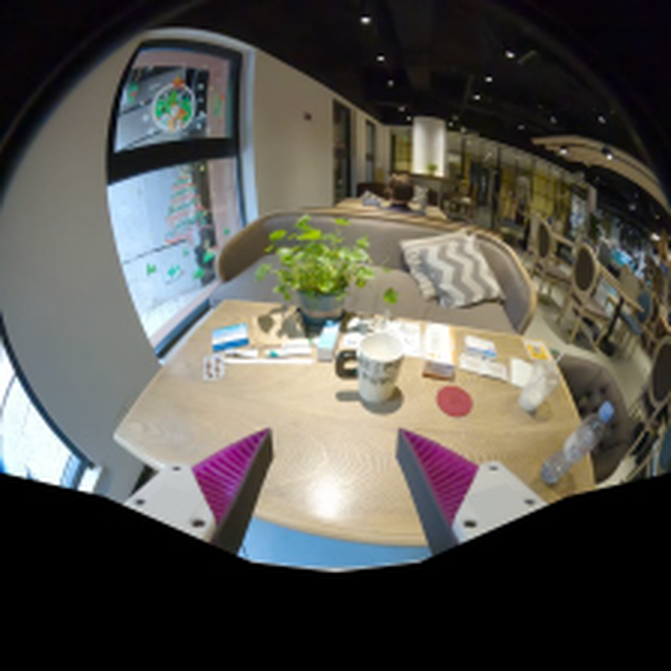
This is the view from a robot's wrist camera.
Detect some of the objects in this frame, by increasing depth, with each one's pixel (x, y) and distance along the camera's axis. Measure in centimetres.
- white mug: [381, 351], 53.8 cm
- red round coaster: [453, 399], 54.2 cm
- white card: [519, 372], 59.8 cm
- white card: [214, 366], 62.0 cm
- potted green plant: [316, 268], 64.7 cm
- blue and white box: [328, 339], 65.1 cm
- blue and white box: [226, 336], 67.8 cm
- grey zigzag pillow: [459, 274], 126.8 cm
- grey sofa: [238, 265], 150.9 cm
- wooden chair: [543, 265], 224.3 cm

